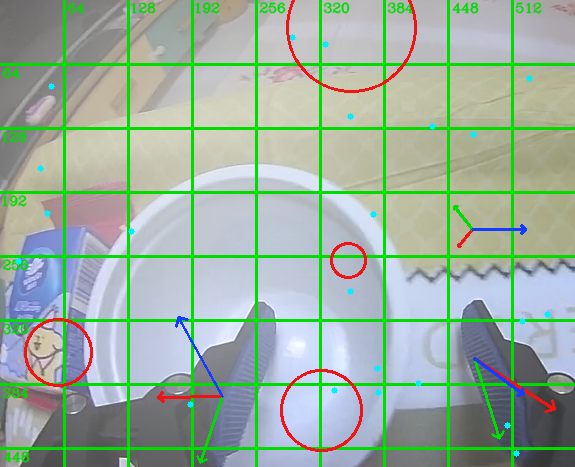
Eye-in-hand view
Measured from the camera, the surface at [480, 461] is four inches away.
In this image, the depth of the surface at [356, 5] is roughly fifty inches.
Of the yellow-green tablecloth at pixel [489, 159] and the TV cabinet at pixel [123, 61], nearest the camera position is the yellow-green tablecloth.
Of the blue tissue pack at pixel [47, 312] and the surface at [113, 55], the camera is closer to the blue tissue pack at pixel [47, 312].
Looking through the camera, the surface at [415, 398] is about four inches away.
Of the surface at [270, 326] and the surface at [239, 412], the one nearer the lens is the surface at [239, 412].
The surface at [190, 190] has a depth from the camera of five inches.
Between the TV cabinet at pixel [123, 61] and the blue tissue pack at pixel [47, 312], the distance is fifty-five inches.
